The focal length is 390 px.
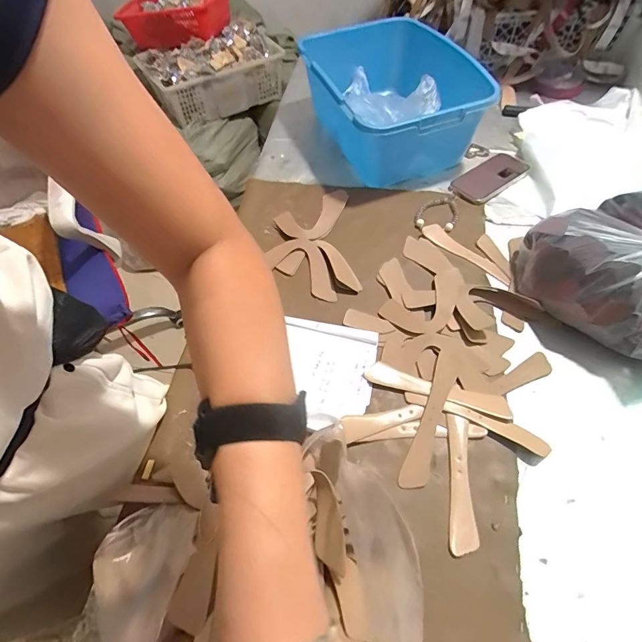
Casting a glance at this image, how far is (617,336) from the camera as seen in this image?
0.52 metres

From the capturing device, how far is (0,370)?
10.46 inches

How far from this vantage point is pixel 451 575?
42.6cm

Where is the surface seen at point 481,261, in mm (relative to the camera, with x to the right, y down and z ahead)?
(272, -100, 659)

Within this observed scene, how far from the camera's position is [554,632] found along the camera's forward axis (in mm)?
405

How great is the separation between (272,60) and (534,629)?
5.528 ft

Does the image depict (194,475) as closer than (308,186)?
Yes

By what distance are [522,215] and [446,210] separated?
0.450 ft

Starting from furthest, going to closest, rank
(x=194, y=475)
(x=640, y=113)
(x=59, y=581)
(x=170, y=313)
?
1. (x=170, y=313)
2. (x=640, y=113)
3. (x=59, y=581)
4. (x=194, y=475)

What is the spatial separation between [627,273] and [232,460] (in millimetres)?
514

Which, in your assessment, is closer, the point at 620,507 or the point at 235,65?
the point at 620,507

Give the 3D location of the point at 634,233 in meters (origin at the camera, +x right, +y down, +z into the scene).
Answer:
(0.408, -0.113, 0.507)

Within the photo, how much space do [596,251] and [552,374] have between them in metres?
0.17

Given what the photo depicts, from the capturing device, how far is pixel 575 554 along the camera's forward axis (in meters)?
0.44

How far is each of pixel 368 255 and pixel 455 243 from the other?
156 millimetres

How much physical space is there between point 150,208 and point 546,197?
0.72 metres

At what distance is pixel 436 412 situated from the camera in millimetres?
524

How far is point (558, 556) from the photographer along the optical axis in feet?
1.44

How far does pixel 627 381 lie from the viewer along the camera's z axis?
21.49 inches

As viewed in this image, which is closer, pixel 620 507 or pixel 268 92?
pixel 620 507

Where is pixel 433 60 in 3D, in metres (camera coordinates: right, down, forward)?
(0.231, -0.536, 0.803)

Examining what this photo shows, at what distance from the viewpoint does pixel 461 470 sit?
0.49m

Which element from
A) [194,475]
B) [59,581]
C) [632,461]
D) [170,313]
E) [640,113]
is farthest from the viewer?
[170,313]
